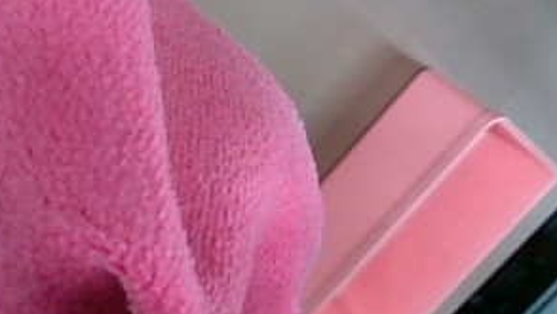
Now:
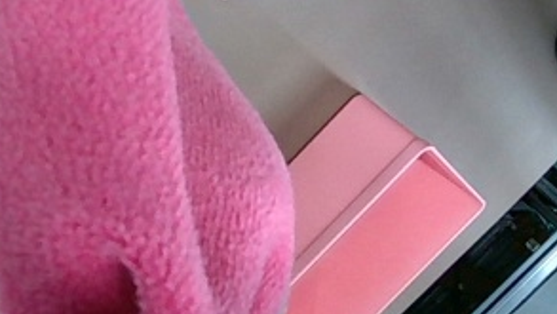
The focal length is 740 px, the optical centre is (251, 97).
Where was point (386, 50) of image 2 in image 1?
[452, 23]
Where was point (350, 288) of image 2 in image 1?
[425, 262]
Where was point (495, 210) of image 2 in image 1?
out of view
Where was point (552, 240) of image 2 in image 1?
out of view
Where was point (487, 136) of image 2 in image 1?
out of view
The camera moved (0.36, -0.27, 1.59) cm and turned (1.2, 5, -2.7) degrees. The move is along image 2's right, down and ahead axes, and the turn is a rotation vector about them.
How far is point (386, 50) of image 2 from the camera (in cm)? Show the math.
Same point in image 1: (452, 23)
Lens distortion: small
Corrected for the turn = (452, 23) rotated by (-1.2, -5, 2.7) degrees = (387, 48)
Parallax in y = 48 - 50 = -2 px, too small to triangulate
Depth ≈ 74.4 cm
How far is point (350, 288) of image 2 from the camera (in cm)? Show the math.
Same point in image 1: (425, 262)
Lens distortion: small
Corrected for the turn = (425, 262) rotated by (-1.2, -5, 2.7) degrees = (351, 282)
Parallax in y = 282 - 288 = -6 px, too small to triangulate
Depth ≈ 90.6 cm
